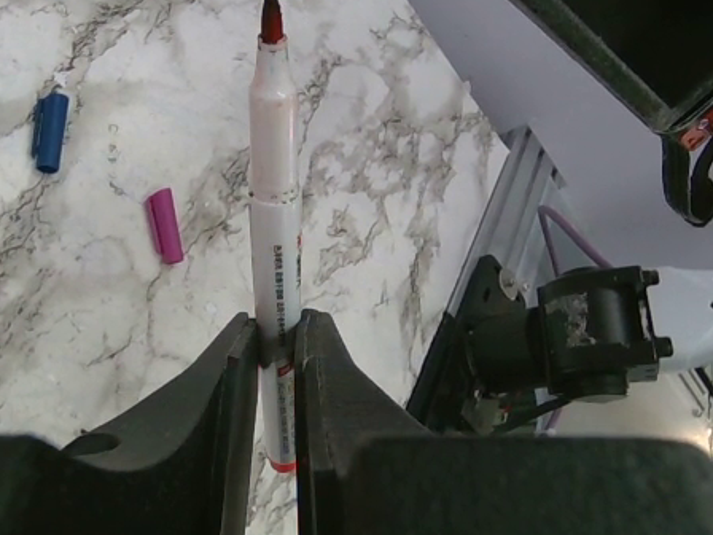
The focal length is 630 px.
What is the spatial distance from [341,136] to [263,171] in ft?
1.25

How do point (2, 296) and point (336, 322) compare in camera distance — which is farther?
point (336, 322)

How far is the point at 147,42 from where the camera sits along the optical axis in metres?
0.37

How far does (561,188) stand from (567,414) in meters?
0.27

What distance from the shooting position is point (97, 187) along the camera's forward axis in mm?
320

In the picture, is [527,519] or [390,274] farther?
[390,274]

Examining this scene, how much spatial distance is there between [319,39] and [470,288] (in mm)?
244

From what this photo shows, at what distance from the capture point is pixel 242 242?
0.38 meters

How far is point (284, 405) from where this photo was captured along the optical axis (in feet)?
0.49

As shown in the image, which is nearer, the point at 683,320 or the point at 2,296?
the point at 2,296

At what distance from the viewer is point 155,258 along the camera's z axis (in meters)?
0.34

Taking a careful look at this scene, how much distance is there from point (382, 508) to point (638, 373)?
42.6 centimetres

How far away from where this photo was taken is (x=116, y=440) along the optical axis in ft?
0.24

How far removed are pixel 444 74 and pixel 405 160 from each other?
14.5 centimetres

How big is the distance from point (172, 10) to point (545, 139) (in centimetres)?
46.5

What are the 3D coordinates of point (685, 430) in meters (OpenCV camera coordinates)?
(0.421, 0.209, 0.838)

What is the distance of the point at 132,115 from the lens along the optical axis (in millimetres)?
346

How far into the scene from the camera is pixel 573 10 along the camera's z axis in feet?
0.32

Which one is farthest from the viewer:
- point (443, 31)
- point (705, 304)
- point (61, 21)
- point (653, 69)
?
point (443, 31)

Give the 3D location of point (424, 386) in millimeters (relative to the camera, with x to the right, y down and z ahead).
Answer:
(50, 88, 475)

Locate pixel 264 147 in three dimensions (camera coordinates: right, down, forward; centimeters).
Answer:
(-1.6, -2.1, 10.6)

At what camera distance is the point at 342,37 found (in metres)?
0.52

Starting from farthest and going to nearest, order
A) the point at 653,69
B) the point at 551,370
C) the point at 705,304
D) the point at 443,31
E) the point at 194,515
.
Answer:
the point at 443,31 → the point at 551,370 → the point at 705,304 → the point at 653,69 → the point at 194,515
